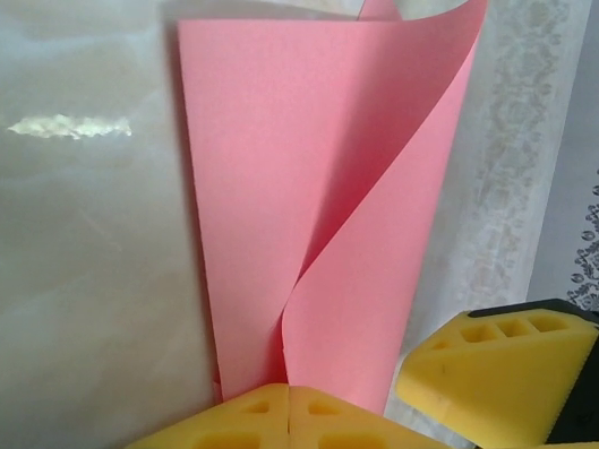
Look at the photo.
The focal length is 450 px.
sensor-to-point (325, 274) distance ... 4.1 inches
farthest of point (222, 243) and point (579, 169) ... Point (579, 169)
closer one (point (311, 137), point (456, 386)) ... Point (311, 137)
depth reading for point (498, 143) ... 9.4 inches
